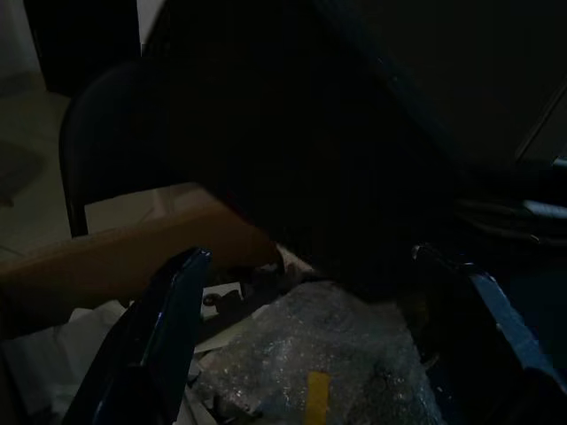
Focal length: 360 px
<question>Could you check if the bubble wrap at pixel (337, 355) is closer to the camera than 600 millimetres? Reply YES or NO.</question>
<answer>YES</answer>
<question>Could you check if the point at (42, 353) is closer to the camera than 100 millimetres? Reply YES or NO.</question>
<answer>NO</answer>
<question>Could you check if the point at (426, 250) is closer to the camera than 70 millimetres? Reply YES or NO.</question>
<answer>NO</answer>
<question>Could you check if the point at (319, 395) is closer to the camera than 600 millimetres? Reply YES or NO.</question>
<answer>YES</answer>
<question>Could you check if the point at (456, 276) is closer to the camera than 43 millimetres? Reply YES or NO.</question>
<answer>NO</answer>
